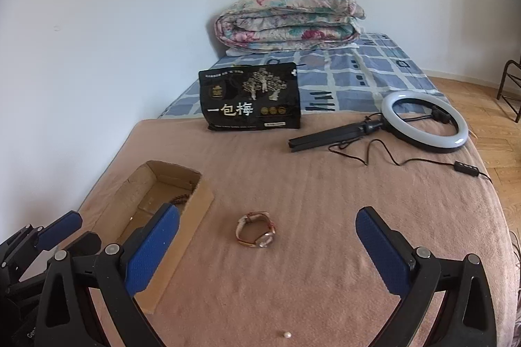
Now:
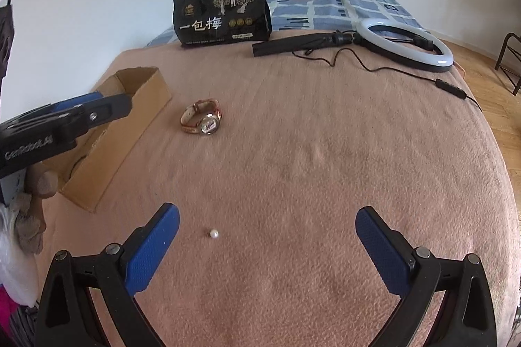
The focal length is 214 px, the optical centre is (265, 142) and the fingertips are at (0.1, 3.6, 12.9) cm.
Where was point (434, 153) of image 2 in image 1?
[451, 244]
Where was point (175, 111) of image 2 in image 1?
[223, 217]
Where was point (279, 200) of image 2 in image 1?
[337, 305]
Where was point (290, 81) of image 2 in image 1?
[331, 186]
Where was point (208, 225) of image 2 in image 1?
[280, 328]
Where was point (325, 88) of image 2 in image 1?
[363, 193]
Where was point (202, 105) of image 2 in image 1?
[254, 217]
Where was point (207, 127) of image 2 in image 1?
[264, 242]
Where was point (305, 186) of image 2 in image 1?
[356, 292]
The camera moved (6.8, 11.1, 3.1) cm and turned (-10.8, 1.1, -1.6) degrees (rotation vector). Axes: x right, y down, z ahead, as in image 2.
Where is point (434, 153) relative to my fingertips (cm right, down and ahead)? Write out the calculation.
In image 1: (451, 244)
Lens distortion: too large to triangulate
Depth ~ 20.9 cm
Right of the camera ~ 21.4 cm
Down from the camera ~ 1.4 cm
From the fingertips = (right, down, depth) - fingertips = (21.4, 1.4, 20.9) - (0.1, 3.6, 12.9) = (21.3, -2.2, 8.0) cm
Would the fingertips close on that exact spot? no
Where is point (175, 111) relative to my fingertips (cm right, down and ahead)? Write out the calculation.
In image 1: (223, 217)
Lens distortion: too large to triangulate
Depth ~ 33.0 cm
Right of the camera ~ -15.0 cm
Down from the camera ~ -5.2 cm
From the fingertips = (right, down, depth) - fingertips = (-15.0, -5.2, 33.0) - (0.1, 3.6, 12.9) = (-15.1, -8.8, 20.1) cm
Would the fingertips close on that exact spot? no
